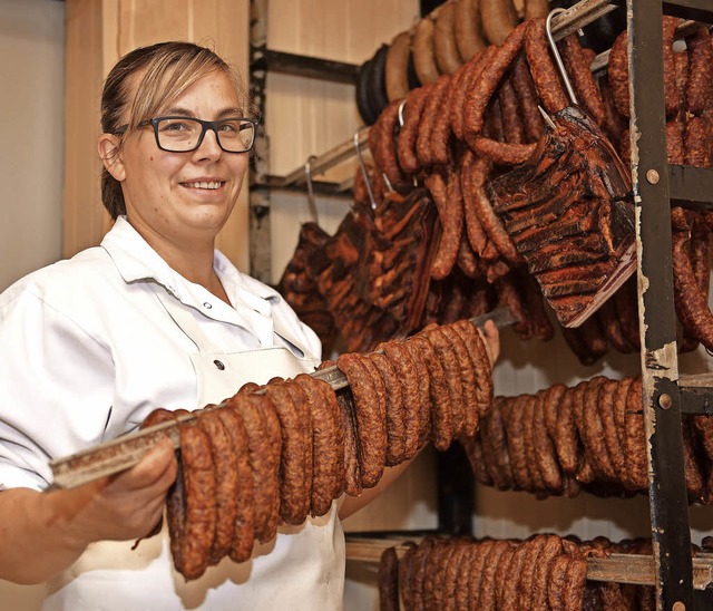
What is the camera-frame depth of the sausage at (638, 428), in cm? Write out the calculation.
Opposite edges: (632, 379), (638, 489)
True span across the view ≈ 34.6 cm
Span in pixels = √((638 − 632)² + (489 − 379)²) = 110 px
Focal length ≈ 950 px
Depth = focal length × true span ÷ span in pixels = 950 × 34.6 ÷ 110 = 298.8 cm
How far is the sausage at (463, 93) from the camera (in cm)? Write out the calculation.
Opposite edges: (491, 46), (456, 138)
True span across the view ≈ 35.8 cm
Span in pixels = √((491 − 456)² + (138 − 46)²) = 98 px
Depth = focal length × true span ÷ span in pixels = 950 × 35.8 ÷ 98 = 347.0 cm
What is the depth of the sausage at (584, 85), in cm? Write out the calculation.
Opposite edges: (570, 35), (603, 125)
True span across the view ≈ 31.8 cm
Span in pixels = √((603 − 570)² + (125 − 35)²) = 96 px
Depth = focal length × true span ÷ span in pixels = 950 × 31.8 ÷ 96 = 314.7 cm
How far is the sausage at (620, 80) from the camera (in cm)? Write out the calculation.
Opposite edges: (622, 32), (625, 119)
True span across the view ≈ 27.4 cm
Span in pixels = √((625 − 622)² + (119 − 32)²) = 87 px
Depth = focal length × true span ÷ span in pixels = 950 × 27.4 ÷ 87 = 299.2 cm
